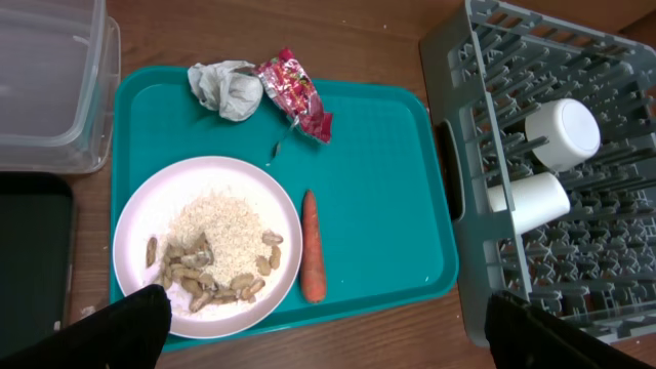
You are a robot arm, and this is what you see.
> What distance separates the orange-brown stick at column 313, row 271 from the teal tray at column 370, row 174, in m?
~0.160 m
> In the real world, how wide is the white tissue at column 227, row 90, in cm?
Around 7.6 cm, I'd say.
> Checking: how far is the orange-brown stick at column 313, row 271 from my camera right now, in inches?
It's about 14.7 in away.
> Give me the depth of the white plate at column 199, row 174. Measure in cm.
Roughly 36.4 cm from the viewpoint.
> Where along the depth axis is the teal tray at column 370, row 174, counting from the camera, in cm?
Approximately 46.1 cm.
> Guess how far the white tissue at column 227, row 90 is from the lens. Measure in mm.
About 359 mm.
